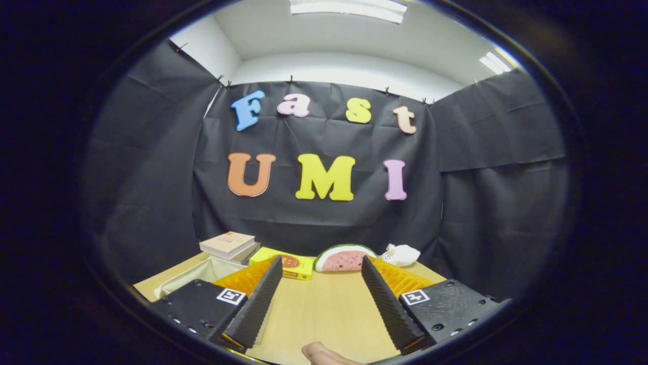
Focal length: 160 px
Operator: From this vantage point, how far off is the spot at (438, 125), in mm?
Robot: Approximately 1114 mm.
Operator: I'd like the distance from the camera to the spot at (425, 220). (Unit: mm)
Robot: Looks like 1029 mm.
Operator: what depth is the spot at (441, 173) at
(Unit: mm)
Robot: The camera is 1093 mm from the spot at (441, 173).
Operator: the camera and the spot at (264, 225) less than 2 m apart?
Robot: yes
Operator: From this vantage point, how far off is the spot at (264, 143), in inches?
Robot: 40.5 in, roughly.
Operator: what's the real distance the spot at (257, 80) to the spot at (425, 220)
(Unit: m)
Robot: I'd say 1.993 m.
